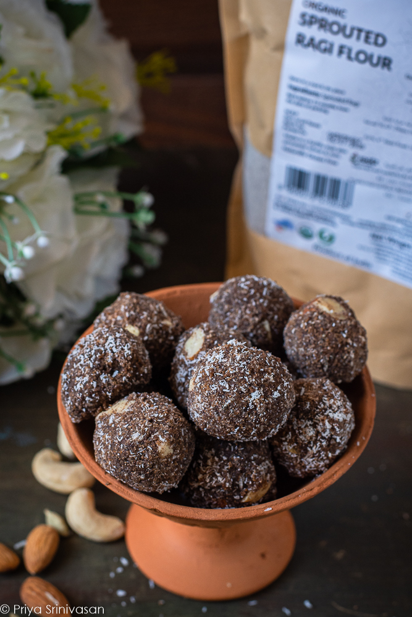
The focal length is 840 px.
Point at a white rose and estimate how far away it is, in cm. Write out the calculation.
Position in the image: (91, 251)
Edge pixels: (79, 318), (107, 168)
Size in the image = √((107 − 79)² + (318 − 168)²) = 153 px
Actual size ≈ 7.2 cm
Distance from the camera = focal length × actual size ÷ size in the image = 840 × 7.2 ÷ 153 = 39.5 cm
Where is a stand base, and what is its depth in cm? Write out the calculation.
Position in the image: (210, 554)
Edge pixels: (128, 550), (290, 556)
Size in the image = √((290 − 128)² + (556 − 550)²) = 162 px
Actual size ≈ 6.5 cm
Distance from the camera = focal length × actual size ÷ size in the image = 840 × 6.5 ÷ 162 = 33.7 cm
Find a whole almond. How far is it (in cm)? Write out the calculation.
Position in the image: (40, 548)
Edge pixels: (30, 573), (50, 525)
Size in the image = √((50 − 30)² + (573 − 525)²) = 52 px
Actual size ≈ 2.1 cm
Distance from the camera = focal length × actual size ÷ size in the image = 840 × 2.1 ÷ 52 = 33.9 cm
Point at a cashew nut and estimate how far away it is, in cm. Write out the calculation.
Position in the image: (59, 472)
Edge pixels: (32, 461), (92, 485)
Size in the image = √((92 − 32)² + (485 − 461)²) = 65 px
Actual size ≈ 2.8 cm
Distance from the camera = focal length × actual size ÷ size in the image = 840 × 2.8 ÷ 65 = 36.2 cm
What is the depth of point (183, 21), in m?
0.488
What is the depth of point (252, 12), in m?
0.361
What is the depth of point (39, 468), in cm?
36.5
